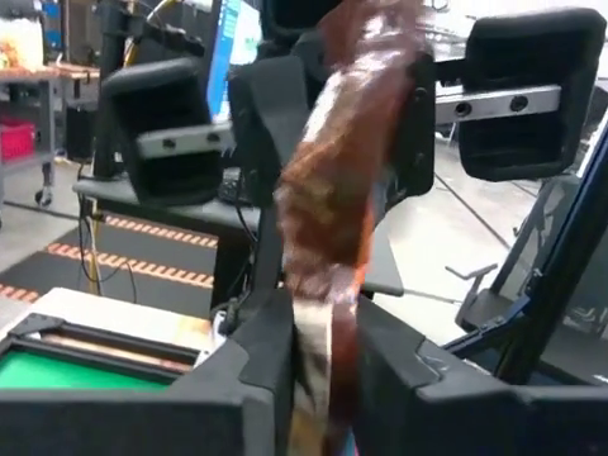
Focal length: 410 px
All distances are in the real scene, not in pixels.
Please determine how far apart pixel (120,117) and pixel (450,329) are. 2.7 metres or so.
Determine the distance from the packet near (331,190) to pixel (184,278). Somewhere around 2.5 metres.
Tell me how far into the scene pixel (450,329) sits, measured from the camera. About 2.6 metres from the camera.
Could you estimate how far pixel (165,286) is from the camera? Looks like 2.4 metres.
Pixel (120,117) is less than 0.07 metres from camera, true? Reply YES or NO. NO
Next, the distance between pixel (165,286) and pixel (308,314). Roughly 2.4 metres.
